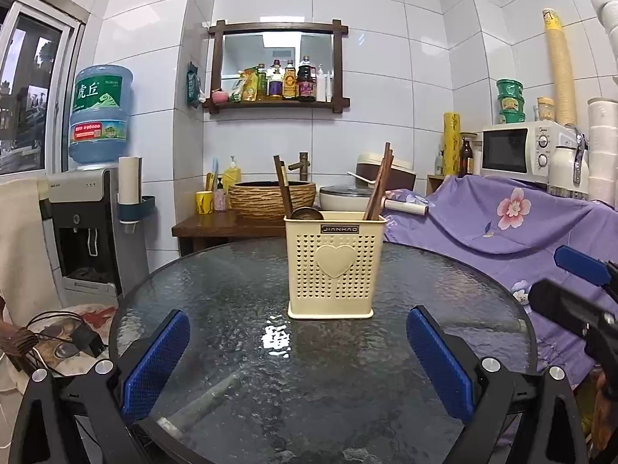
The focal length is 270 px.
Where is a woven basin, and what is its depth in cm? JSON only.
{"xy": [271, 197], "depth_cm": 102.4}
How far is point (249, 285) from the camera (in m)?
0.521
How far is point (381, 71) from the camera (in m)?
1.311
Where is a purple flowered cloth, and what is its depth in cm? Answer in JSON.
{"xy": [520, 226], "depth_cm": 69.7}
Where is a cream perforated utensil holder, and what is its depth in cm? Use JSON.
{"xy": [335, 266], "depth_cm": 38.0}
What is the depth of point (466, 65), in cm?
113.3
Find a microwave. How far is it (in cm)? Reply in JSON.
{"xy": [518, 149], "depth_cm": 80.0}
